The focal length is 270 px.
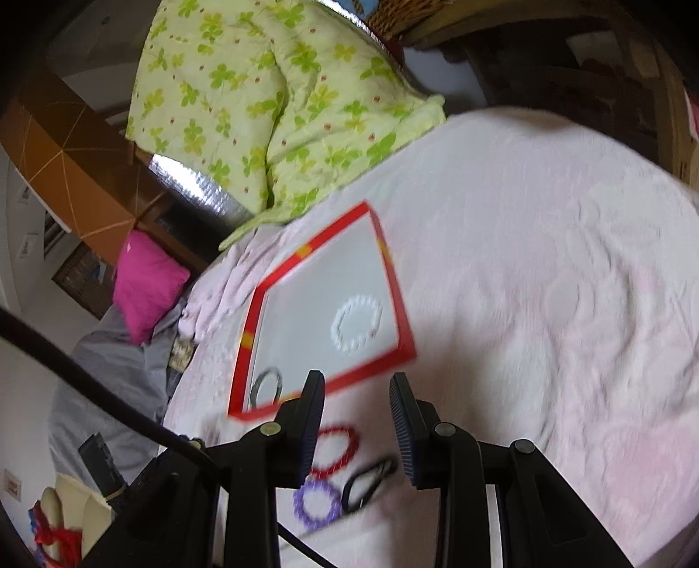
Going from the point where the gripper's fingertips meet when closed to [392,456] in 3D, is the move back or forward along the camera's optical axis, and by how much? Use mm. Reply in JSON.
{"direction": "forward", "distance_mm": 59}

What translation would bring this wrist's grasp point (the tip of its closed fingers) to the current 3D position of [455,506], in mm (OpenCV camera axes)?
(22, 10, -83)

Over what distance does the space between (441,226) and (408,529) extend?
12.31 inches

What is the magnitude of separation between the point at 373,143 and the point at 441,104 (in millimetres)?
219

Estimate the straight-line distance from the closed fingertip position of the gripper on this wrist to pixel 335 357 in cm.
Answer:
16.1

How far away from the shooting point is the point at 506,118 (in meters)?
0.347

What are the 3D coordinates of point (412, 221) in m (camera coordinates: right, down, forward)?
(0.078, -0.117, 0.343)

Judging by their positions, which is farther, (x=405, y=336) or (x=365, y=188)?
(x=365, y=188)

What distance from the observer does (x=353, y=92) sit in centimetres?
61.8

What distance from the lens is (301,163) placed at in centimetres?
74.6

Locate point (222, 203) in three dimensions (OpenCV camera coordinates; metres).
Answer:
(-0.570, -0.451, 0.999)

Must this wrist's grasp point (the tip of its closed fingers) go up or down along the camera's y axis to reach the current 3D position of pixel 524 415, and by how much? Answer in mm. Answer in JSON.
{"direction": "down", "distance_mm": 36}

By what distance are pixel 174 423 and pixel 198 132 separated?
0.976 m

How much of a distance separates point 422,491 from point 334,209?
1.763 feet

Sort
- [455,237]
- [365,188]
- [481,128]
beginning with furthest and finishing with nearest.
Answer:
[365,188]
[481,128]
[455,237]

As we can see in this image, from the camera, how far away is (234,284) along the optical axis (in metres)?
0.648

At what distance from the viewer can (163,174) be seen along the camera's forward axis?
2.802 feet

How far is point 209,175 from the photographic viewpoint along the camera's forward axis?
83.9 centimetres

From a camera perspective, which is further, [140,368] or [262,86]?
[140,368]

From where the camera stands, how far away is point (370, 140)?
636 millimetres

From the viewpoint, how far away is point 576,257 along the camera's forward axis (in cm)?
17.2

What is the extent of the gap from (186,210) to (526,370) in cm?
132.0

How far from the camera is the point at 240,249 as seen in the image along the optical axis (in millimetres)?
658

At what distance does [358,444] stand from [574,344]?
19.4 cm

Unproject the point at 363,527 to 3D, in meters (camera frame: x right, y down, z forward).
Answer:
(0.007, 0.175, 0.162)

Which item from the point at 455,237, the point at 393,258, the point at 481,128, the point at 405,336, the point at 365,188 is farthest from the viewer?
the point at 365,188

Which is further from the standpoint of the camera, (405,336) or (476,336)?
(405,336)
